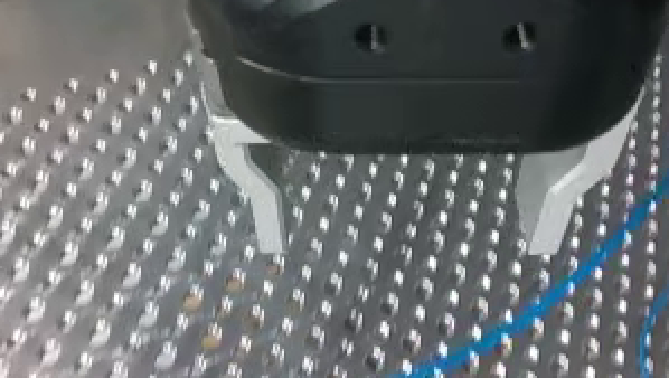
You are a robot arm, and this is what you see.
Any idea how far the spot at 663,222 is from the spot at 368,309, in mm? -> 182 mm.
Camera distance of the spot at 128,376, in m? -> 0.277 m.
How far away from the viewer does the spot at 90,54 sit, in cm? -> 36.0 cm.
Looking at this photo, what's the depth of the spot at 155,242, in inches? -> 12.2 in.
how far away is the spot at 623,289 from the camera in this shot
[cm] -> 34.7 cm.
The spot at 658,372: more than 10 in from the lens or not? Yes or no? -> Yes.
